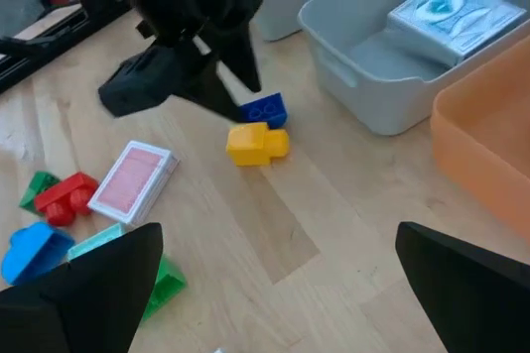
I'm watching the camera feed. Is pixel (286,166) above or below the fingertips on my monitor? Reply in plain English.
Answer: Pixel (286,166) appears above the fingertips in the picture.
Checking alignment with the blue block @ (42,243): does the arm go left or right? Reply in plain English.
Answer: To reach the blue block @ (42,243), the hand has to go left.
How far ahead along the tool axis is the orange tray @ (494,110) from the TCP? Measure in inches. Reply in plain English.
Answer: Depth-wise, along the approach, the orange tray @ (494,110) lies in front of the fingers by 7.2 inches.
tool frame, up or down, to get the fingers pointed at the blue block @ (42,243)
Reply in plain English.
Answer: To aim directly at the blue block @ (42,243), the end effector must shift, in its own frame, down.
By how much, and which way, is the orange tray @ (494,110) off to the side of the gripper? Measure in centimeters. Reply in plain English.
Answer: Lining my fingers up with the orange tray @ (494,110) takes a sideways move of 20.4 centimeters right.
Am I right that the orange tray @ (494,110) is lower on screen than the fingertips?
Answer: No.
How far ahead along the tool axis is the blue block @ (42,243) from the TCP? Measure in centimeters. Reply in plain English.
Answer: Measured along the approach axis, the fingertips are short of the blue block @ (42,243) by 18.6 centimeters.
